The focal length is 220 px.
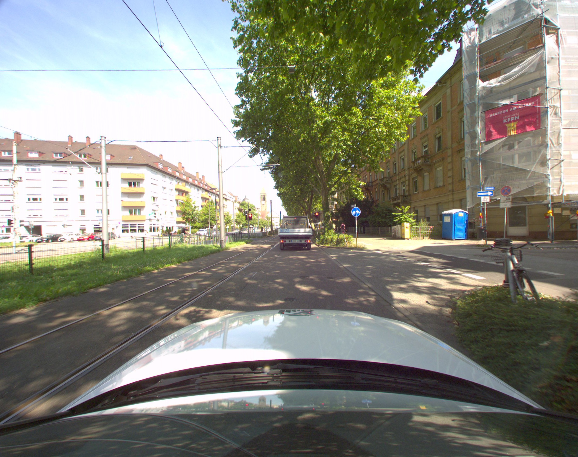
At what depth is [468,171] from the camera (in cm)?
1600

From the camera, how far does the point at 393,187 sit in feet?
108

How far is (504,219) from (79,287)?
79.2 feet

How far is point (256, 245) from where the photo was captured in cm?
1796

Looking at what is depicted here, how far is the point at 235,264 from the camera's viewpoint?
9.02m

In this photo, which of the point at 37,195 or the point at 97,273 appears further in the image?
the point at 37,195

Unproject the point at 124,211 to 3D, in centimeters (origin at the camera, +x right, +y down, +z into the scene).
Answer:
(-3499, -313, 4502)

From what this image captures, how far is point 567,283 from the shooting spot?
4886 mm

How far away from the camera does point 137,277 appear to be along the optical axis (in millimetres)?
6857

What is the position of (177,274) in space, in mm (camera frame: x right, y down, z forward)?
(-3855, 1560, 7200)

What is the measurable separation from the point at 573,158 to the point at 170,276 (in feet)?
82.1

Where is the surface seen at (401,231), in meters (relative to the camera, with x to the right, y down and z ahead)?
(8.89, 0.31, 17.70)

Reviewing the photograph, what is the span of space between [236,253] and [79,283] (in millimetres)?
7611

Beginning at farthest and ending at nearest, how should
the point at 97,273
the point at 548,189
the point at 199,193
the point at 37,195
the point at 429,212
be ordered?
the point at 199,193
the point at 37,195
the point at 429,212
the point at 548,189
the point at 97,273

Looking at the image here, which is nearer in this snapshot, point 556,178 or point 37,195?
point 556,178

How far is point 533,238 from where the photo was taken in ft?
49.7

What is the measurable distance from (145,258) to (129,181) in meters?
45.2

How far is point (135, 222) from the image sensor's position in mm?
45434

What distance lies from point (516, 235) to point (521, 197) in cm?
276

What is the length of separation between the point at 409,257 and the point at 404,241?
815cm

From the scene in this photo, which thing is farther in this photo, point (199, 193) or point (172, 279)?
point (199, 193)

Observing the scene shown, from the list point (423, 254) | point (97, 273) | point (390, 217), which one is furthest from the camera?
point (390, 217)

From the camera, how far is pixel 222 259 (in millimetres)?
10661
